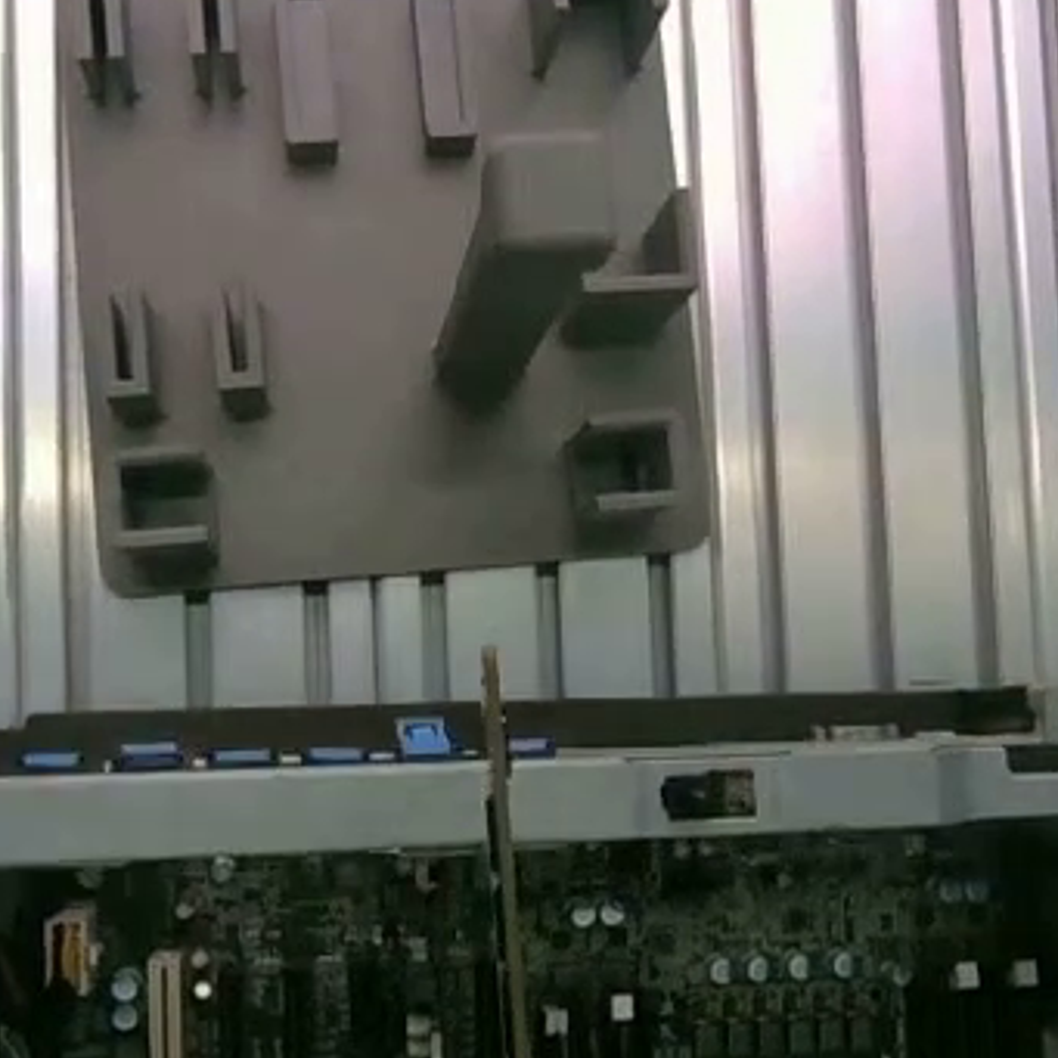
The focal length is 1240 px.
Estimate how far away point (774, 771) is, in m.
0.255
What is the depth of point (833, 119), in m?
0.445
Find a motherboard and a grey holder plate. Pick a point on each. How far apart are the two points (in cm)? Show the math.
Motherboard: pixel (280, 1044), depth ≈ 38.8 cm
Grey holder plate: pixel (383, 231), depth ≈ 41.8 cm
Difference across the image ≈ 26.9 cm
Depth difference = 41.8 - 38.8 = 3.0 cm
Distance = sqrt(difference across the image^2 + depth difference^2) = sqrt(26.9^2 + 3.0^2) = 27.1 cm
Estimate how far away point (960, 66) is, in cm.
45.1
